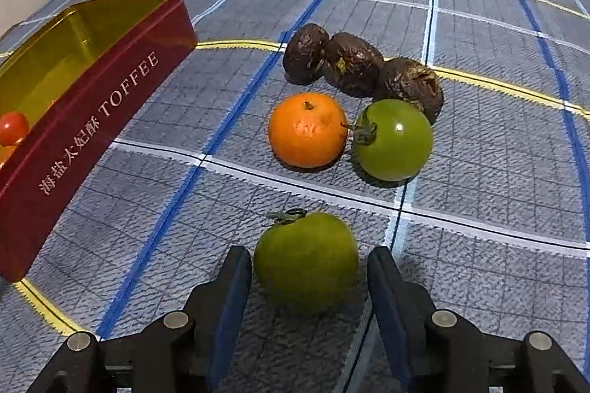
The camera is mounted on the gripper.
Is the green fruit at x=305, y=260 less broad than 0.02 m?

nope

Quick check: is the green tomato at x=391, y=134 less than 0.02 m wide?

nope

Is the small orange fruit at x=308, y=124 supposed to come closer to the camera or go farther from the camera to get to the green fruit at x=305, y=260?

closer

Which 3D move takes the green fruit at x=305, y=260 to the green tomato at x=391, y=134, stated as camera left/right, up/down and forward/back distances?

0.035 m to the right; 0.042 m up; 0.037 m forward

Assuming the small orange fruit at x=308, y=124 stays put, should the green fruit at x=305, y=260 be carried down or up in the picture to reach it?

up

